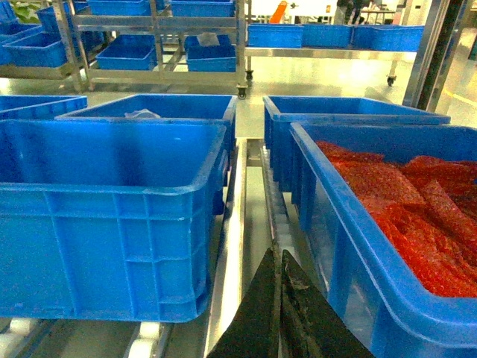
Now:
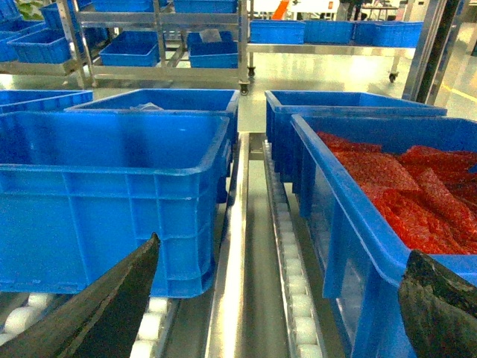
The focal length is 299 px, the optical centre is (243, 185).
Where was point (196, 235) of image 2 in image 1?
[190, 256]
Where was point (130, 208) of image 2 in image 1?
[118, 229]
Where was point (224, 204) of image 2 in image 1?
[221, 216]
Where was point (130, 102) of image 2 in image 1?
[125, 108]
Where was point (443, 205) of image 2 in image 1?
[450, 220]
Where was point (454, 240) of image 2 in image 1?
[464, 260]
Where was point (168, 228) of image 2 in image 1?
[160, 250]
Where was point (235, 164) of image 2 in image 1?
[233, 172]
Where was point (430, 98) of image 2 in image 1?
[431, 102]
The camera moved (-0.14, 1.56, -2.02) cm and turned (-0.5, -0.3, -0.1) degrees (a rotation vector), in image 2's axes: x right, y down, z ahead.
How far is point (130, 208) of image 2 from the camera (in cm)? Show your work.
Match in image 1: (118, 229)
Lens distortion: small
Corrected for the turn = (118, 229) rotated by (0.5, 0.3, 0.1) degrees = (120, 226)
Disparity in y = 226 - 208 = 18 px
Pixels from centre = 226 - 185 = 41 px
Depth = (focal length * move down - pixels from centre * move ahead) / disparity = (299 * 1.56 - 41 * (-2.02)) / 18 = (466.44 - (-82.82)) / 18 = 549.26 / 18 = 30.5 cm
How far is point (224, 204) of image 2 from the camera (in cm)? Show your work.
Match in image 1: (221, 216)
Lens distortion: small
Corrected for the turn = (221, 216) rotated by (0.5, 0.3, 0.1) degrees = (223, 213)
Disparity in y = 213 - 204 = 9 px, too small to triangulate
Depth by eye ≈ 59.8 cm
